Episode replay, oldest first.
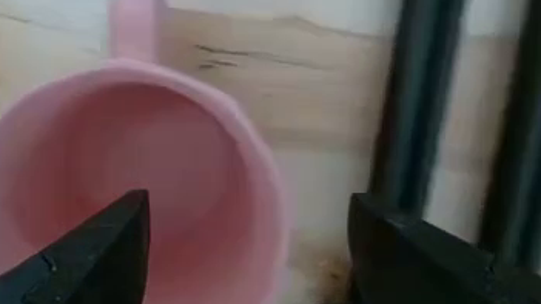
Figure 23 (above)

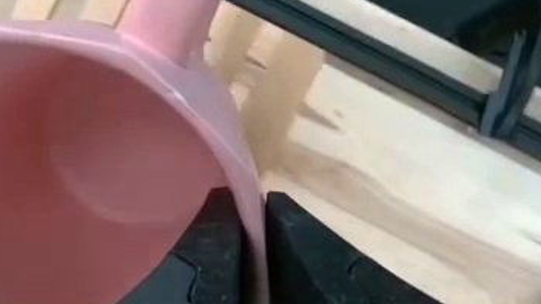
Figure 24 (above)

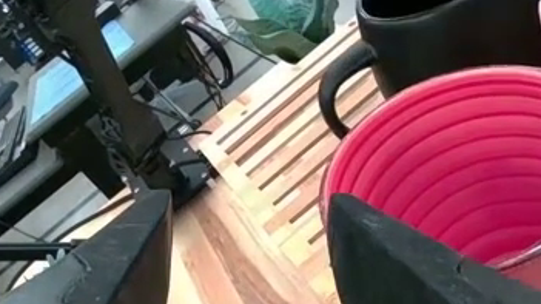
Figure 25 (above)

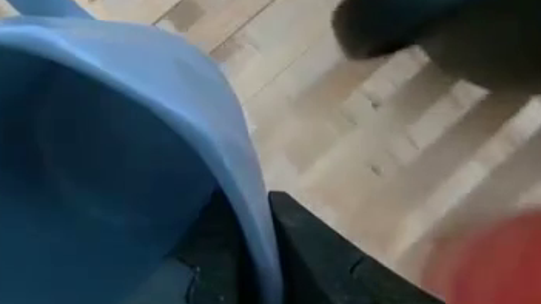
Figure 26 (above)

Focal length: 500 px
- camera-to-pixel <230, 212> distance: 9.1cm
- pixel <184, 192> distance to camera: 12.8cm
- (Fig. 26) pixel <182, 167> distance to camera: 12.6cm
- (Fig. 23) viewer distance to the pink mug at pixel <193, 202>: 22.7cm
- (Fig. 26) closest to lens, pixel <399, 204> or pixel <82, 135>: pixel <82, 135>
